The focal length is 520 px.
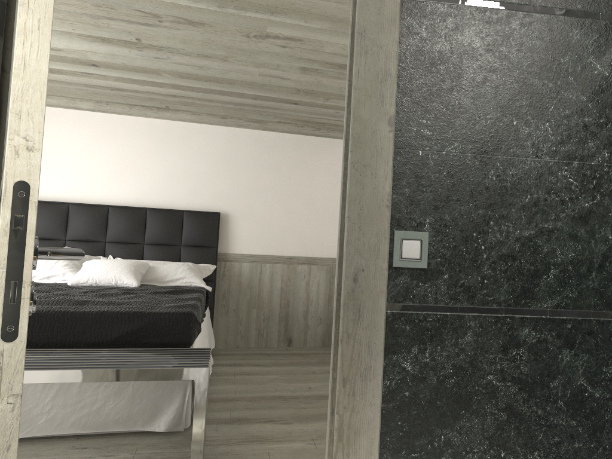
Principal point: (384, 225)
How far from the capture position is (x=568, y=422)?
190 centimetres

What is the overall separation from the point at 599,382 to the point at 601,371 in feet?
0.13

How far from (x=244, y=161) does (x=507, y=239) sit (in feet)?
16.8

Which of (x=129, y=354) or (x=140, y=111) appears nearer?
(x=129, y=354)

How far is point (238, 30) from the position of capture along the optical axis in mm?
3757

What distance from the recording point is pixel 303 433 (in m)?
3.54

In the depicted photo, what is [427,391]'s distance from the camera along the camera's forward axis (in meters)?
1.84

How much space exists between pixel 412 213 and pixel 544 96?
0.66 meters

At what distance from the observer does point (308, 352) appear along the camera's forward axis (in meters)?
6.26

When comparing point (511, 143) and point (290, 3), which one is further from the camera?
point (290, 3)

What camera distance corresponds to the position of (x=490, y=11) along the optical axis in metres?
1.93

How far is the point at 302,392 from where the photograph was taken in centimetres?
452

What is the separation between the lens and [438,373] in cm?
185

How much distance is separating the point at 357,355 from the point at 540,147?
39.6 inches

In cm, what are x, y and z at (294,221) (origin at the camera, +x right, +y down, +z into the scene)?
(-113, -5, 662)

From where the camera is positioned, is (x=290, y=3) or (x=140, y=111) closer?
(x=290, y=3)

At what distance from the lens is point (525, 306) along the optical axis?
6.22ft

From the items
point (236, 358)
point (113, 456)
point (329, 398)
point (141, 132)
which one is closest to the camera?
point (329, 398)

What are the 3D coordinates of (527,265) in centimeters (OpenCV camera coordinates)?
(52, 15, 190)

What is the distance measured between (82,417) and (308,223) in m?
3.75

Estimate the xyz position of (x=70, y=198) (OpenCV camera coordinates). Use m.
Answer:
(-3.54, -0.31, 5.90)

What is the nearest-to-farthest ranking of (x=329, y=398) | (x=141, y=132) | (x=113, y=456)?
(x=329, y=398)
(x=113, y=456)
(x=141, y=132)

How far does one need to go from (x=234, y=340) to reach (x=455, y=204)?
5149 mm
